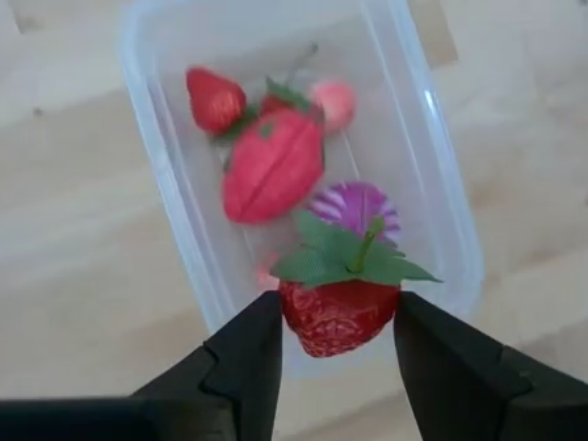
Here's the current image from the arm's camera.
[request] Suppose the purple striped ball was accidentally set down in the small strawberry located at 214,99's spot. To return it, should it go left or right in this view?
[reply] right
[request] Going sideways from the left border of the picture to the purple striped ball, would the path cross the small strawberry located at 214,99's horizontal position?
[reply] yes
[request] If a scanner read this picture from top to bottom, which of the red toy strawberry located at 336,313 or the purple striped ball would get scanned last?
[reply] the red toy strawberry
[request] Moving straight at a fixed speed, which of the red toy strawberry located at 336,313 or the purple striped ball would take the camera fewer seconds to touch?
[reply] the red toy strawberry
